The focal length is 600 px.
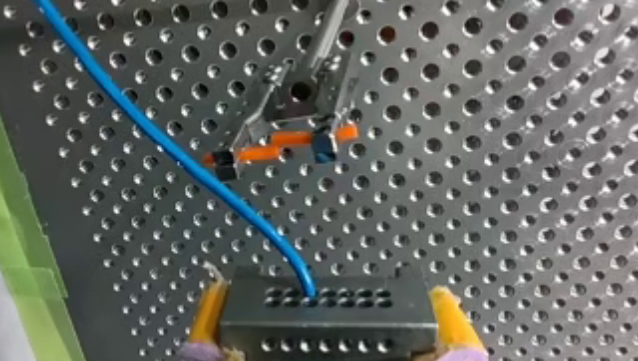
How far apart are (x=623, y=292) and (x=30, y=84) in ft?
1.16

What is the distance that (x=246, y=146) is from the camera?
15.4cm

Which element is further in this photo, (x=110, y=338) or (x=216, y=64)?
(x=110, y=338)

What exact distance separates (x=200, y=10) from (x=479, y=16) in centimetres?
13.4

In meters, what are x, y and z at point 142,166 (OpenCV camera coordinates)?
(-0.102, -0.008, 0.349)

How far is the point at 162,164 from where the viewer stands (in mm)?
346

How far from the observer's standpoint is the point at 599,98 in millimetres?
297

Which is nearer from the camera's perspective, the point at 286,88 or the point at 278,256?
the point at 286,88

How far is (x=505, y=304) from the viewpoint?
36.4cm

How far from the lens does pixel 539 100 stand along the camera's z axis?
0.983 ft

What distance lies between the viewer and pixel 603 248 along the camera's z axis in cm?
33.8

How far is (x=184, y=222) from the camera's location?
365 millimetres

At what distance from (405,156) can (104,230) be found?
19.4cm

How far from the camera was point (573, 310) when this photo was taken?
1.176ft

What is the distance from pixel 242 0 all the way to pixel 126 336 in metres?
0.25

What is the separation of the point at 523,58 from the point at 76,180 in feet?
0.85

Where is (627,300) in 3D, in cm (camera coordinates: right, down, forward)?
(18.3, 7.1, 35.4)

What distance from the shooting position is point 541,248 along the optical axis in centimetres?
34.1

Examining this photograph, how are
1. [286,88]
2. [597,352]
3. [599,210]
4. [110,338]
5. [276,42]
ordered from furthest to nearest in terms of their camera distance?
[110,338]
[597,352]
[599,210]
[276,42]
[286,88]

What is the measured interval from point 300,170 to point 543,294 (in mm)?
164

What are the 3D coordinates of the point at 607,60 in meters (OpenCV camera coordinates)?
(0.136, -0.056, 0.287)

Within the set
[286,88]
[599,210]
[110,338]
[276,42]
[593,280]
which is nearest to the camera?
[286,88]

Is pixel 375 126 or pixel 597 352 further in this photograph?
pixel 597 352
